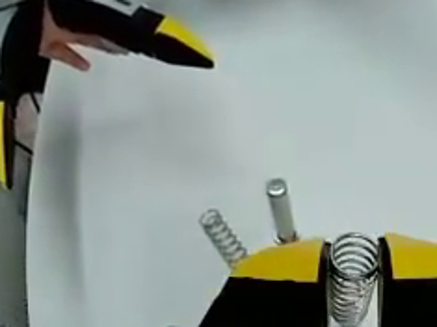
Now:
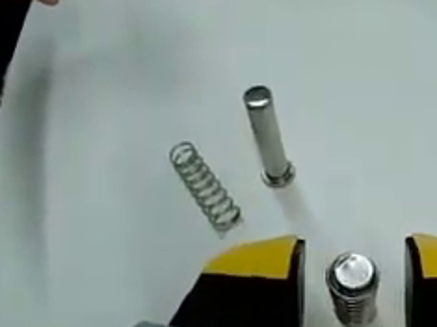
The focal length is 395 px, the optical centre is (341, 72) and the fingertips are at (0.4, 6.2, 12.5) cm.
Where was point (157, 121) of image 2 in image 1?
[183, 186]
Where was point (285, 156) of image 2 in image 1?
[293, 228]
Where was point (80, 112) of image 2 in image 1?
[110, 171]
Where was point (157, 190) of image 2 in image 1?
[187, 245]
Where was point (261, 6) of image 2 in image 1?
[271, 84]
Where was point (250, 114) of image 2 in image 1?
[269, 199]
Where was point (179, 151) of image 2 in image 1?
[207, 216]
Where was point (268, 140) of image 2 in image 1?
[283, 216]
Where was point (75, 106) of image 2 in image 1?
[104, 166]
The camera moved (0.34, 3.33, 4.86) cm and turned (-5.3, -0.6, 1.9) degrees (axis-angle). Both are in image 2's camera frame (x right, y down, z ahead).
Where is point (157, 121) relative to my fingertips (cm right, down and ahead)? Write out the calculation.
Same point in image 1: (183, 186)
Lens distortion: large, but it has little effect on this depth
Without the rotation = (183, 186) rotated by (5.3, 0.6, -1.9) degrees = (194, 152)
Shift in x = 194 - 157 = 37 px
Pixels from centre = 194 - 341 = -147 px
Depth = (focal length * move right - pixels from centre * move ahead) / shift = (395 * 0.34 - (-147) * 4.86) / 37 = (134.3 - (-714.42)) / 37 = 848.72 / 37 = 22.9 cm
Right of the camera ~ -11.6 cm
Down from the camera ~ 3.1 cm
Offset = (right, down, depth) - fingertips = (-11.6, 3.1, 22.9) - (0.4, 6.2, 12.5) = (-12.0, -3.1, 10.4) cm
Between the fingers? no
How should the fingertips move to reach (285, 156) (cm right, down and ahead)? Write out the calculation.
Same point in image 1: (293, 228)
Lens distortion: too large to triangulate
Depth ~ 18.9 cm
Right of the camera = (x - centre x) * depth / focal length = (285 - 341) * 18.9 / 395 = -2.7 cm
Down from the camera = (y - centre y) * depth / focal length = (156 - 72) * 18.9 / 395 = 4.0 cm
Offset = (right, down, depth) - fingertips = (-2.7, 4.0, 18.9) - (0.4, 6.2, 12.5) = (-3.1, -2.2, 6.4) cm
Between the fingers? no
